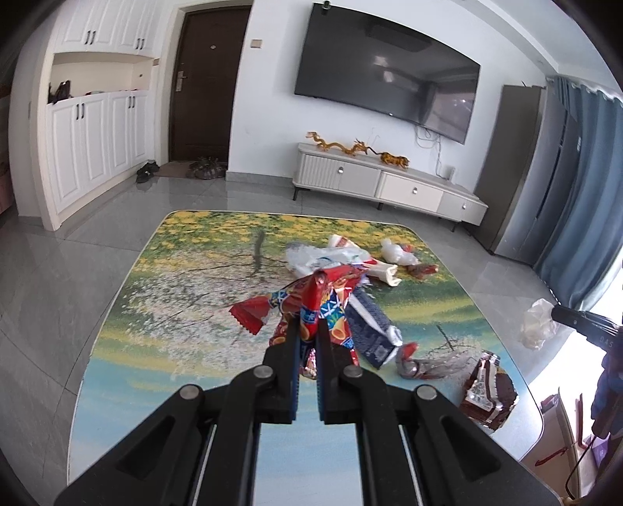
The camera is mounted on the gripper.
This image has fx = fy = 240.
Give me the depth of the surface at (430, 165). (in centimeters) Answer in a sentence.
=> The surface at (430, 165) appears at a camera distance of 188 centimetres.
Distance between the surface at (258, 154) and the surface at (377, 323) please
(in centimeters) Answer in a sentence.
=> Going straight from the surface at (258, 154) to the surface at (377, 323) covers 191 centimetres.
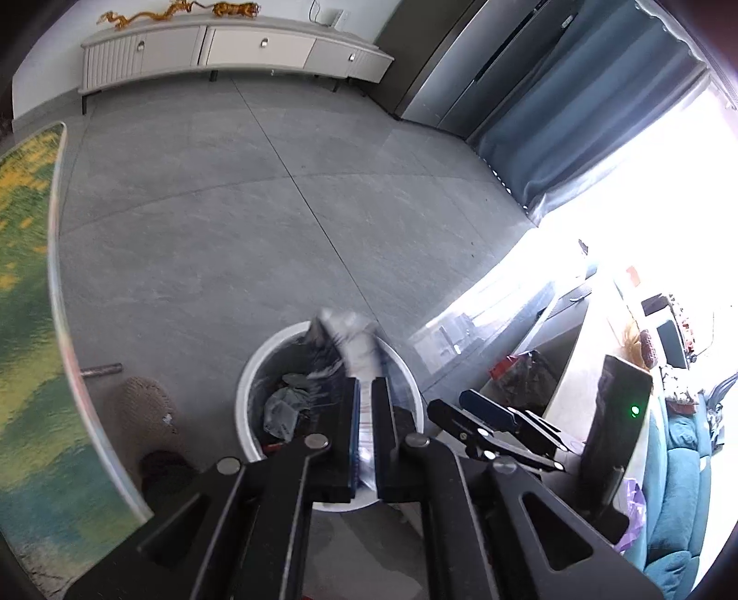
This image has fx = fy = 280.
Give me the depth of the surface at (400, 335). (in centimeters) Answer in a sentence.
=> The surface at (400, 335) appears at a camera distance of 77 centimetres.
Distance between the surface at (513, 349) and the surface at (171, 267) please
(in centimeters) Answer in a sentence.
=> Going straight from the surface at (513, 349) to the surface at (171, 267) covers 116 centimetres.
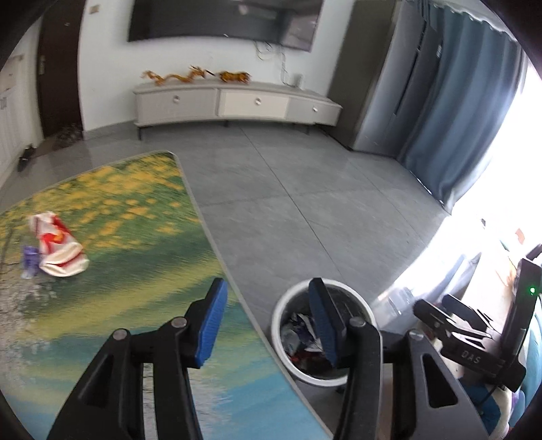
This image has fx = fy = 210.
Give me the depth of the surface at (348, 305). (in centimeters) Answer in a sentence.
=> The surface at (348, 305) appears at a camera distance of 47 centimetres.
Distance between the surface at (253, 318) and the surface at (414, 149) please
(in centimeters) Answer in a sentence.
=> Going straight from the surface at (253, 318) to the surface at (414, 149) covers 255 centimetres.
